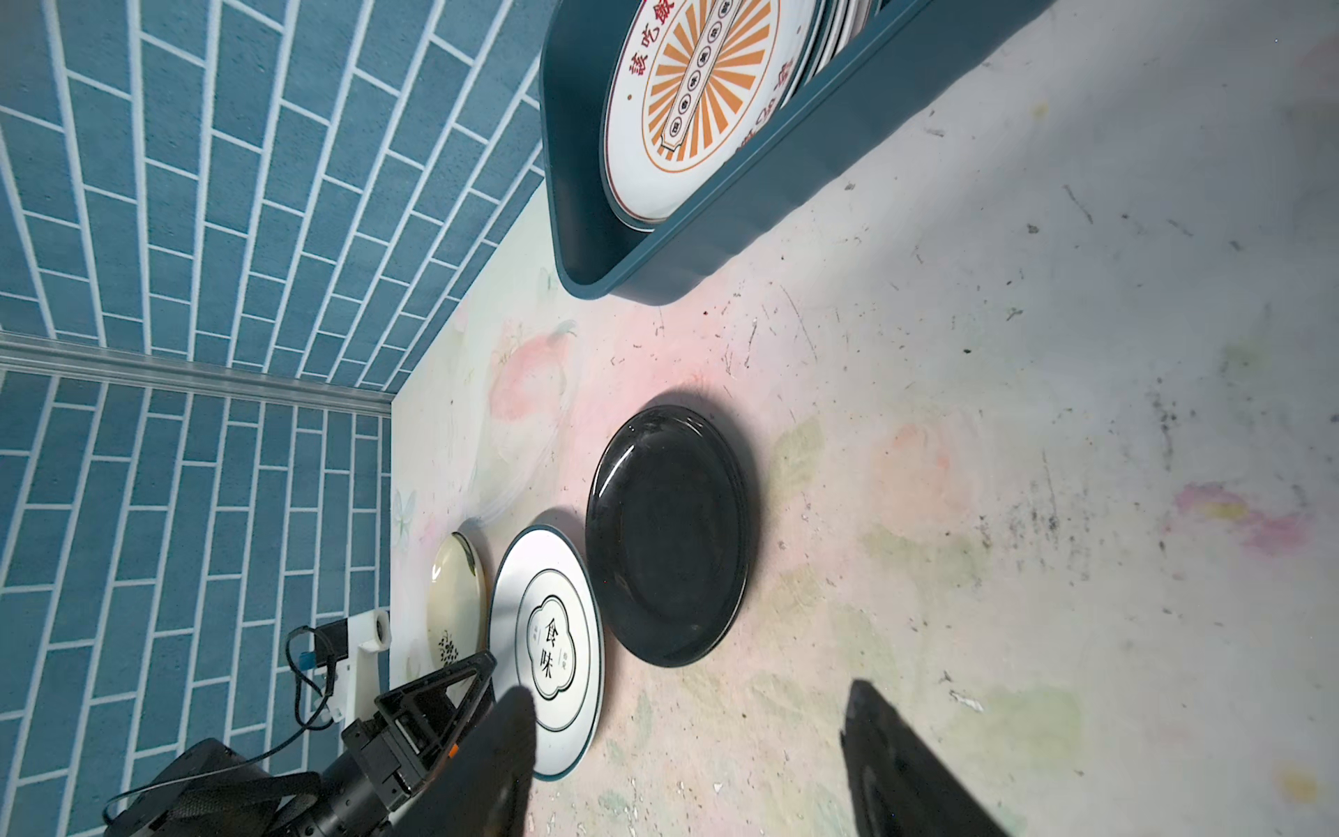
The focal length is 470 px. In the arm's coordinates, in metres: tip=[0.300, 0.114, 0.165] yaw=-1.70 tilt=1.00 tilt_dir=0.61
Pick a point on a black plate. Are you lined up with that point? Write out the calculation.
Black plate: at (667, 510)
Spot straight below the gripper: (939, 618)
Offset right in the picture ~ -0.159 m
Offset up in the picture ~ 0.049 m
Picture right, in the arm's axes = (cos(yaw), sin(yaw)) = (cos(-1.70), sin(-1.70)) = (-0.129, -0.992)
Picture up, in the arm's axes = (-sin(yaw), cos(yaw)) = (0.992, -0.129)
Move = offset right * picture right + offset up * picture up = -0.159 * (-0.129, -0.992) + 0.049 * (0.992, -0.129) = (0.069, 0.151) m
New position = tip + move = (0.300, 0.114) + (0.069, 0.151) = (0.369, 0.265) m
Length of the move = sqrt(0.069**2 + 0.151**2) = 0.166 m
Lined up (within 0.02 m)? 0.166 >= 0.02, so no
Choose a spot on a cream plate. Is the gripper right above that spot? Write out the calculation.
Cream plate: at (704, 74)
Spot straight below the gripper: (939, 618)
Offset right in the picture ~ -0.084 m
Offset up in the picture ~ 0.288 m
Picture right, in the arm's axes = (cos(yaw), sin(yaw)) = (cos(-1.70), sin(-1.70)) = (-0.129, -0.992)
Picture up, in the arm's axes = (-sin(yaw), cos(yaw)) = (0.992, -0.129)
Move = offset right * picture right + offset up * picture up = -0.084 * (-0.129, -0.992) + 0.288 * (0.992, -0.129) = (0.297, 0.046) m
New position = tip + move = (0.300, 0.114) + (0.297, 0.046) = (0.597, 0.160) m
Length of the move = sqrt(0.297**2 + 0.046**2) = 0.301 m
Lined up (within 0.02 m)? 0.301 >= 0.02, so no
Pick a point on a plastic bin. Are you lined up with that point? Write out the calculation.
Plastic bin: at (923, 42)
Spot straight below the gripper: (939, 618)
Offset right in the picture ~ 0.034 m, ignoring height (the point only appears left of the landing spot because of the viewpoint)
Offset up in the picture ~ 0.206 m
Picture right, in the arm's axes = (cos(yaw), sin(yaw)) = (cos(-1.70), sin(-1.70)) = (-0.129, -0.992)
Picture up, in the arm's axes = (-sin(yaw), cos(yaw)) = (0.992, -0.129)
Move = offset right * picture right + offset up * picture up = 0.034 * (-0.129, -0.992) + 0.206 * (0.992, -0.129) = (0.200, -0.060) m
New position = tip + move = (0.300, 0.114) + (0.200, -0.060) = (0.500, 0.054) m
Length of the move = sqrt(0.200**2 + (-0.060)**2) = 0.209 m
Lined up (within 0.02 m)? 0.209 >= 0.02, so no
